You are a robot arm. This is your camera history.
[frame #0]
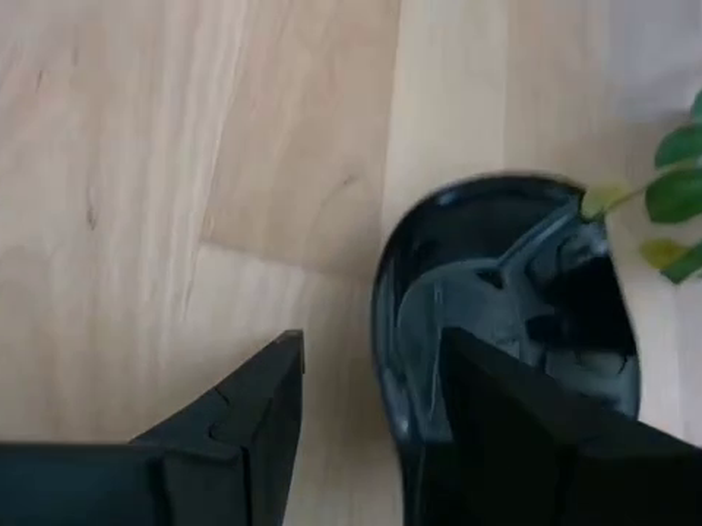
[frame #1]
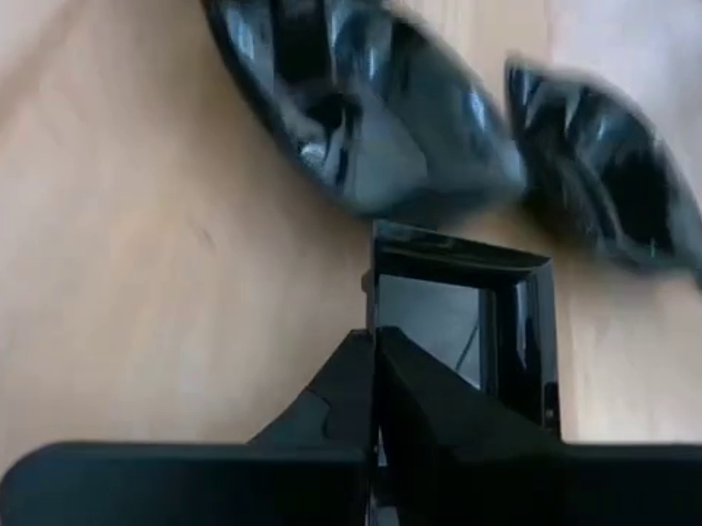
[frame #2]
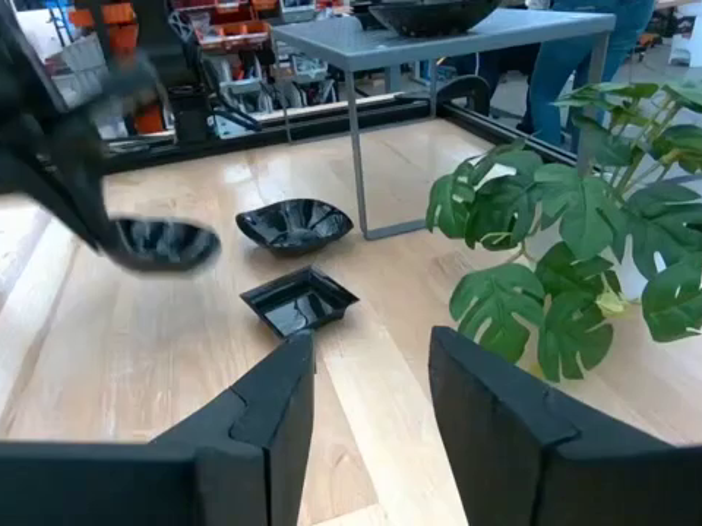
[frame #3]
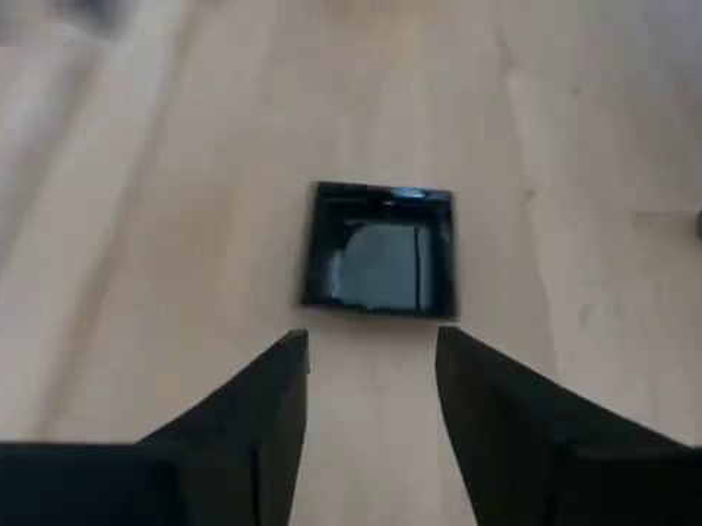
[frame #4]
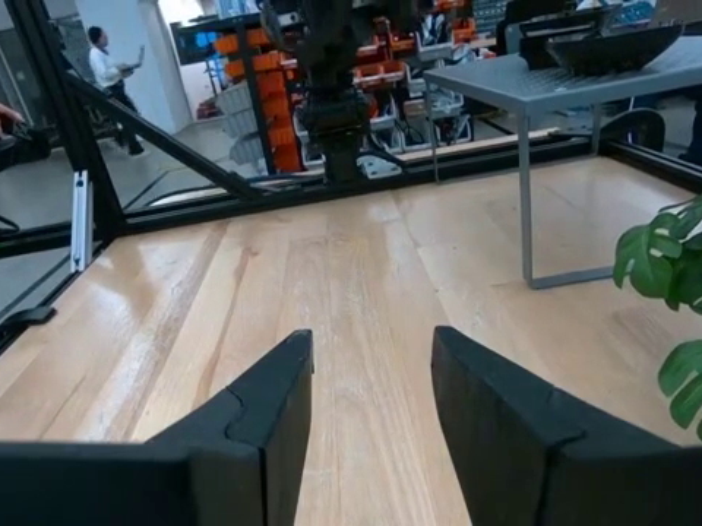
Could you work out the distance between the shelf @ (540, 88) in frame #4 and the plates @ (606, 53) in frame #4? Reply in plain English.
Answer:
My estimate is 4.9 cm.
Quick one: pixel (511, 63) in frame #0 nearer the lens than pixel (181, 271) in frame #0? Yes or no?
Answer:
No.
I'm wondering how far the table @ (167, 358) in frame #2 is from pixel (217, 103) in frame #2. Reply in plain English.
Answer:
Roughly 46.4 cm.
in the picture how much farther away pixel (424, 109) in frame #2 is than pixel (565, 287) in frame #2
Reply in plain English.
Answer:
Pixel (424, 109) in frame #2 is farther by 47.2 cm.
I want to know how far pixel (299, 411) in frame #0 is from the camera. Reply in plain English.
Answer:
9.4 cm or so.
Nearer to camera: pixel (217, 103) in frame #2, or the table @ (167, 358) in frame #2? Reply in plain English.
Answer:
Going with the table @ (167, 358) in frame #2.
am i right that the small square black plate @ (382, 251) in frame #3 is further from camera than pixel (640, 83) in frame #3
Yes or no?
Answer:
No.
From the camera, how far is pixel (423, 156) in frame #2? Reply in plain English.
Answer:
The camera is 58.5 cm from pixel (423, 156) in frame #2.
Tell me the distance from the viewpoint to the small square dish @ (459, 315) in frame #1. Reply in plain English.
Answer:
It's about 12.9 cm away.
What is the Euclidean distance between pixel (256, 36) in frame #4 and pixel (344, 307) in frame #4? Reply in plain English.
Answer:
Straight line: 252.9 cm.
